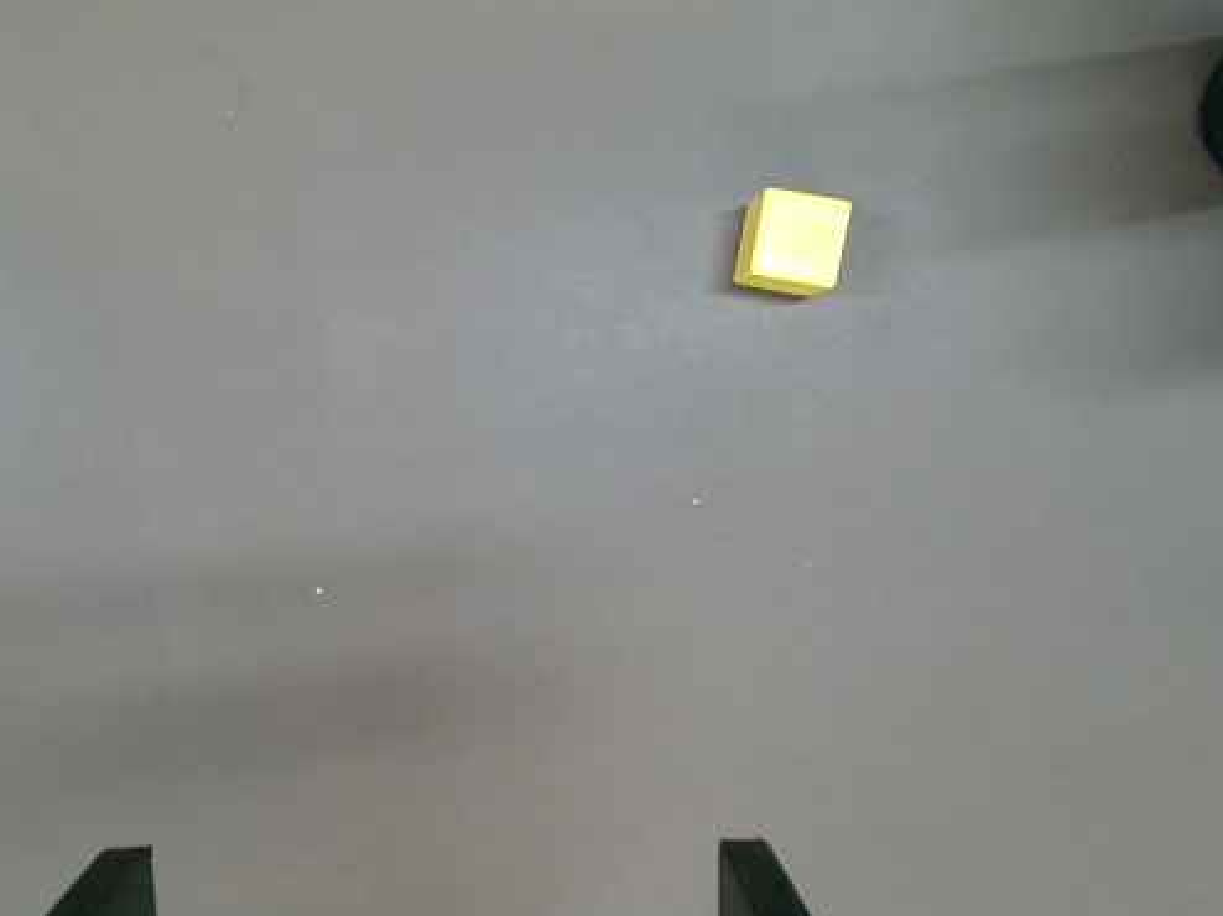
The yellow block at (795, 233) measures 5.5 centimeters across.
